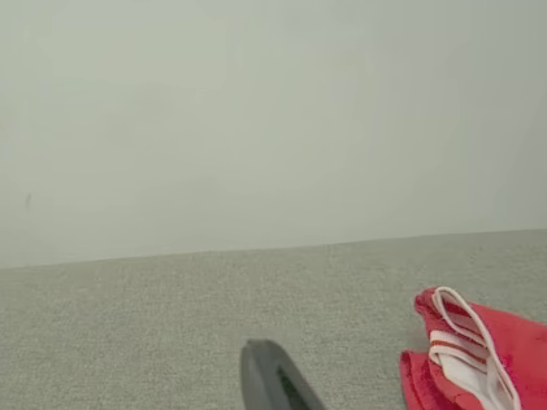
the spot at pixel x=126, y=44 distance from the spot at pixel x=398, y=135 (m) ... 0.266
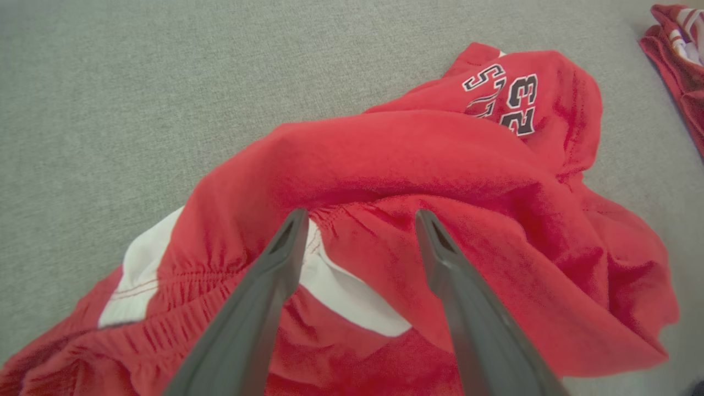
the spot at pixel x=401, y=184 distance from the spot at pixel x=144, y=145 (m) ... 0.147
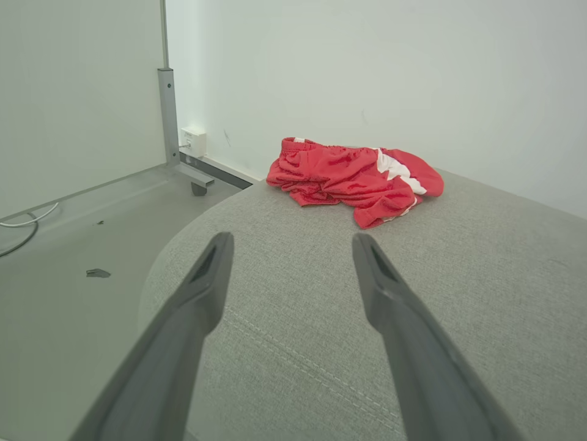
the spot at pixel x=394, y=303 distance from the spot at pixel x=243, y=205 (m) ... 0.321
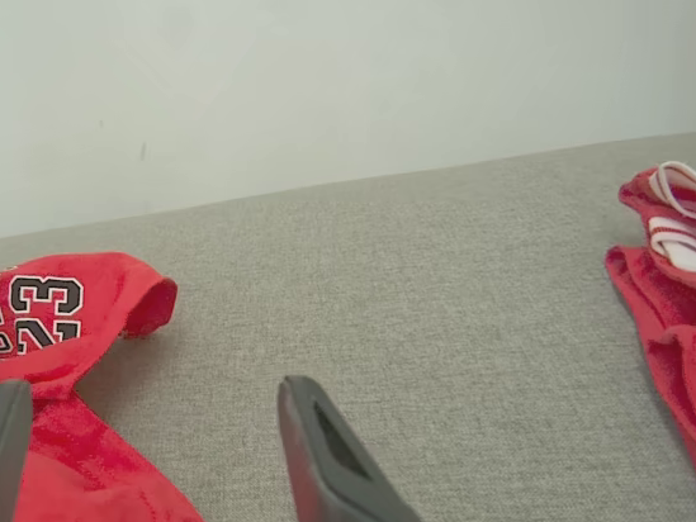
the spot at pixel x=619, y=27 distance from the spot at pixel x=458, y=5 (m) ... 0.135
